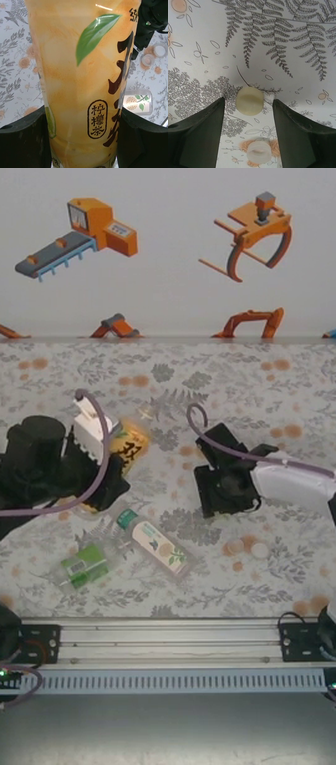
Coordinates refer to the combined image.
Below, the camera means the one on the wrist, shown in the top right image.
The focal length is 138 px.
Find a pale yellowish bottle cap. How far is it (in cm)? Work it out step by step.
Pixel: (249, 100)
Edges: (247, 115), (252, 87)
Apparent size = sqrt((252 - 247)**2 + (115 - 87)**2) = 28 px
Actual size ~ 2.9 cm
Depth = focal length * actual size / apparent size = 138 * 2.9 / 28 = 14.3 cm
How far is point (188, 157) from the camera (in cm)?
6.6
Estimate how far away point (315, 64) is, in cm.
12.5
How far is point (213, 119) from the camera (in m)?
0.103
